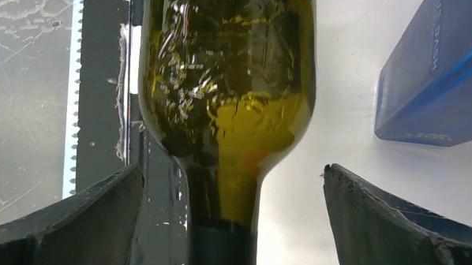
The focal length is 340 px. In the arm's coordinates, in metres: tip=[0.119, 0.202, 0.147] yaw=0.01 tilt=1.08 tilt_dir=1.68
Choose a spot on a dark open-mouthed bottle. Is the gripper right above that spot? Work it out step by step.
Dark open-mouthed bottle: pixel (226, 75)
Spot straight below the gripper: (232, 170)
Error right in the image ≈ 0.008 m
Error up in the image ≈ 0.028 m
Image right, in the arm's axes = (cos(yaw), sin(yaw)) = (cos(0.01), sin(0.01)) = (1.000, 0.010)
Image up, in the arm's axes = (-sin(yaw), cos(yaw)) = (-0.010, 1.000)
Move = error right × image right + error up × image up = 0.008 × (1.000, 0.010) + 0.028 × (-0.010, 1.000) = (0.008, 0.028) m
Target = tip + move = (0.119, 0.202) + (0.008, 0.028) = (0.127, 0.230) m
Length of the move = √(0.008² + 0.028²) = 0.029 m
Lined up (within 0.02 m)? 0.029 ≥ 0.02, so no
